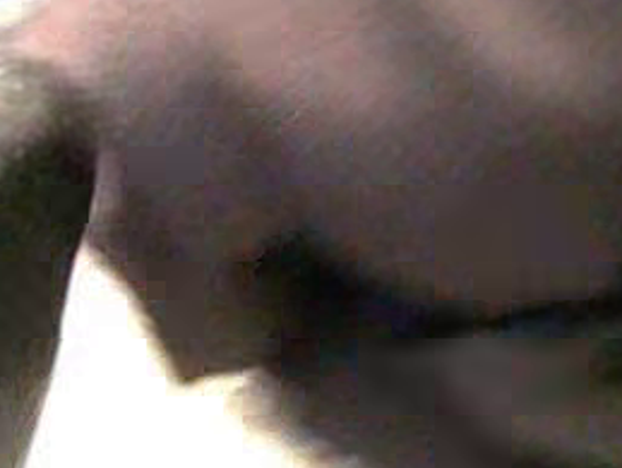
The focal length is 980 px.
**Question:** What's the camera depth reading for point (277, 58)? In meters, please.
**Answer:** approximately 0.087 m

**Question:** Point (54, 121) closer than 0.03 m to the lens?
**Answer:** no

**Question:** Work out how far point (500, 258) is from the camera's viewpoint. In meters, please.
**Answer:** approximately 0.095 m

**Question:** Less than 0.1 m from the camera: is that where point (421, 25) is?
**Answer:** yes

**Question:** Please report the distance between the lens and point (536, 159). In meters, please.
**Answer:** approximately 0.087 m

